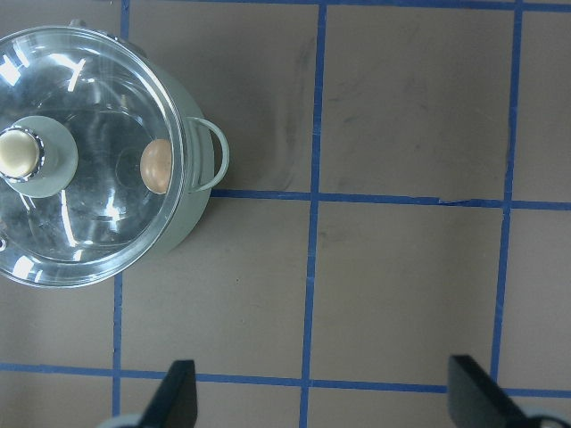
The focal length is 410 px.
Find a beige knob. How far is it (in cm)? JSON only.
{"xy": [19, 146], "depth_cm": 31.1}
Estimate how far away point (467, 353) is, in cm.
51.8
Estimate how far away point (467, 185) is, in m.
0.506
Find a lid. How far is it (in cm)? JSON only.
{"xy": [84, 104], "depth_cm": 45.3}
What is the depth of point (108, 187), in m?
0.465
